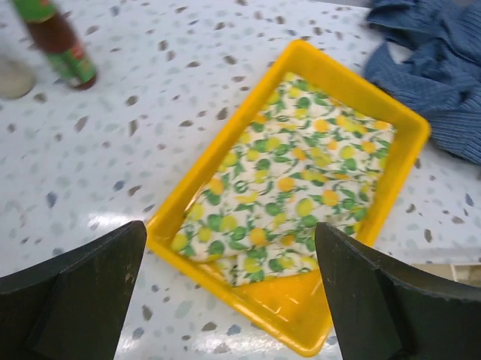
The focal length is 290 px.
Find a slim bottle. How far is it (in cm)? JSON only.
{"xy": [52, 34], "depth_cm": 34.1}
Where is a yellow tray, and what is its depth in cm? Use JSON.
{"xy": [288, 307], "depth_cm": 39.3}
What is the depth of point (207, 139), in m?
0.45
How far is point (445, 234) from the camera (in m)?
0.46
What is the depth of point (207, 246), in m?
0.37
